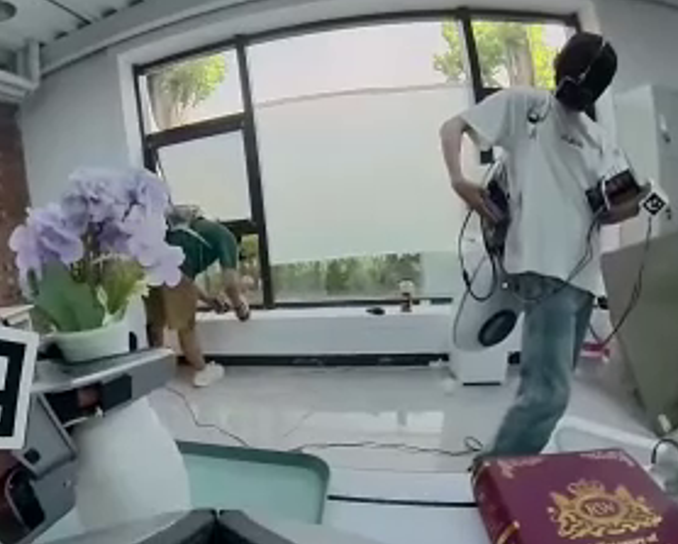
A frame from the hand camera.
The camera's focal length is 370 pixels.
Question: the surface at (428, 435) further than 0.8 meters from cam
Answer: Yes

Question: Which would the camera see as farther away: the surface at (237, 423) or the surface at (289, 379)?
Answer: surface at (289, 379)

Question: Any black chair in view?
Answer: No

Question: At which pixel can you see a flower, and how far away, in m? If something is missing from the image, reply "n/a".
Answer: (89, 245), 0.20 meters

